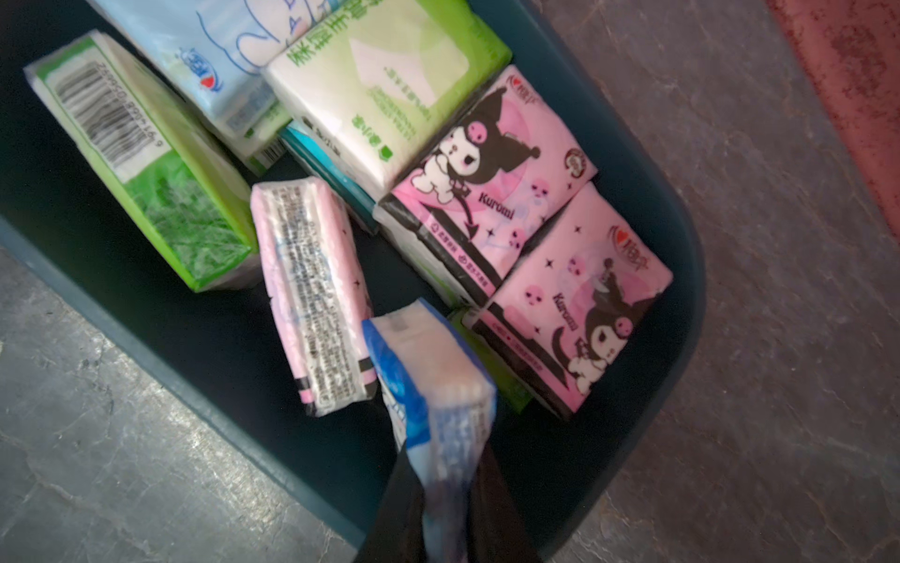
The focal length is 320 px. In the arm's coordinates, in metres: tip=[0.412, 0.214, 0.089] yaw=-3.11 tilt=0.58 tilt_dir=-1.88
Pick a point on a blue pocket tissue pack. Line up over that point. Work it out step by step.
Blue pocket tissue pack: pixel (428, 390)
Spot straight below the gripper: (446, 455)
Gap right in the picture: about -0.009 m
Gap up in the picture: about 0.024 m
Picture right, in the arm's axes = (cos(yaw), sin(yaw)) = (cos(-3.11), sin(-3.11)) = (-1.000, -0.032)
Picture up, in the arm's axes = (-sin(yaw), cos(yaw)) = (0.032, -1.000)
Move = gap right * picture right + gap up * picture up = -0.009 * (-1.000, -0.032) + 0.024 * (0.032, -1.000) = (0.010, -0.024) m
Goal = tip + move = (0.412, 0.214) + (0.010, -0.024) = (0.422, 0.190) m
Length of the move = sqrt(0.010^2 + (-0.024)^2) = 0.026 m
Already lined up (within 0.02 m)? 0.026 >= 0.02, so no
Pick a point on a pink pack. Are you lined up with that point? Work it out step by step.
Pink pack: pixel (312, 292)
Spot straight below the gripper: (446, 455)
Gap right in the picture: about -0.043 m
Gap up in the picture: about 0.045 m
Picture right, in the arm's axes = (cos(yaw), sin(yaw)) = (cos(-3.11), sin(-3.11)) = (-1.000, -0.032)
Picture up, in the arm's axes = (-sin(yaw), cos(yaw)) = (0.032, -1.000)
Move = gap right * picture right + gap up * picture up = -0.043 * (-1.000, -0.032) + 0.045 * (0.032, -1.000) = (0.044, -0.044) m
Goal = tip + move = (0.412, 0.214) + (0.044, -0.044) = (0.456, 0.170) m
Length of the move = sqrt(0.044^2 + (-0.044)^2) = 0.062 m
Lined up (within 0.02 m)? 0.062 >= 0.02, so no
